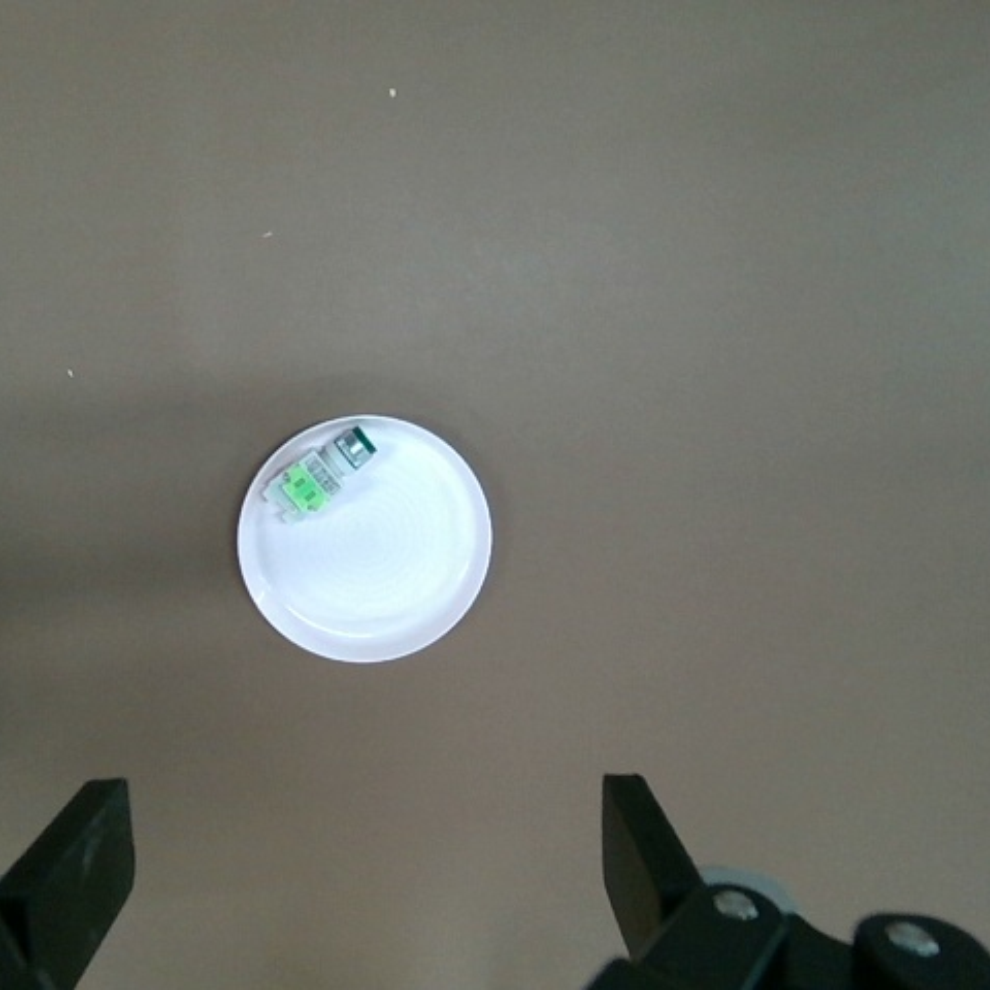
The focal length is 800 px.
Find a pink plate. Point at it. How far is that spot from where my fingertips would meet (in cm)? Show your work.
Where the fingertips would meet: at (366, 788), depth ≈ 16.4 cm
Pink plate: at (415, 599), depth ≈ 60.6 cm
Forward = object depth - fingertip depth = 60.6 - 16.4 = 44.2 cm
Right of the fingertips ≈ 0.8 cm
Down from the fingertips ≈ 1.7 cm
Total distance = sqrt(forward^2 + right^2 + down^2) = sqrt(44.2^2 + 0.8^2 + 1.7^2) = 44.2 cm
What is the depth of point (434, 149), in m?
0.551
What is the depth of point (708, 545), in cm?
62.7
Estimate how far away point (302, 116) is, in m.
0.538
